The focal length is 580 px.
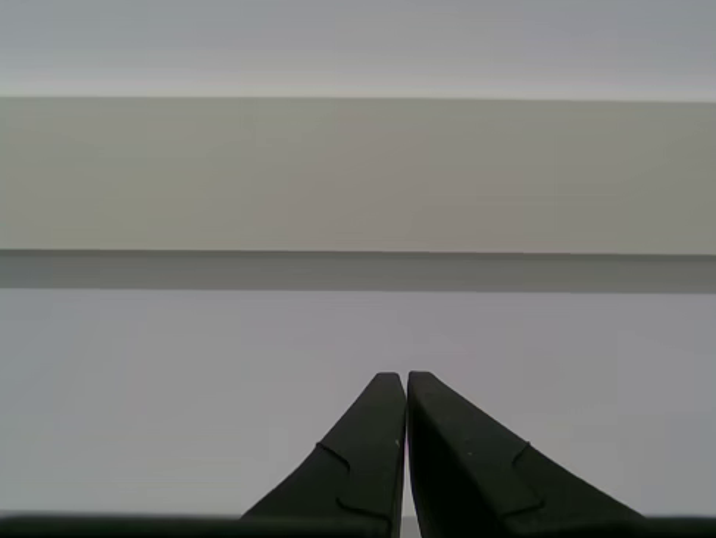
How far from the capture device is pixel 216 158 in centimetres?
44.2

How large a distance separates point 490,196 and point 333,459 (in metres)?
0.41

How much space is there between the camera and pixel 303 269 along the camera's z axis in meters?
0.50

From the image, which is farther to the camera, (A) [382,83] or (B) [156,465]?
(B) [156,465]

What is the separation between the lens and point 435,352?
518 millimetres

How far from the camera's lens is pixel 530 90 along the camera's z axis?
0.45 metres

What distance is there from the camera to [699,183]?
45.3 cm

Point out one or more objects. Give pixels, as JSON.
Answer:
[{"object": "beige band", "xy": [335, 171]}]

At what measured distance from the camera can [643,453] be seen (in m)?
0.54

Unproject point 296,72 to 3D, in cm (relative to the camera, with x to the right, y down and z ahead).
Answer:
(-4.7, -14.7, 44.2)

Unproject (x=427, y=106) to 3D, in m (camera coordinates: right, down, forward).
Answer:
(0.050, -0.118, 0.430)

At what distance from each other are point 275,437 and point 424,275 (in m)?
0.20

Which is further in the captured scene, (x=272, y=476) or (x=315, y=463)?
(x=272, y=476)

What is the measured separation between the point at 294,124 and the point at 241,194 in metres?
0.07

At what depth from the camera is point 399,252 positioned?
46.7cm

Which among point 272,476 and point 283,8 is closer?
point 283,8

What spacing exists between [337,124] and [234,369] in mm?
236

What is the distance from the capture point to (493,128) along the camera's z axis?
437mm
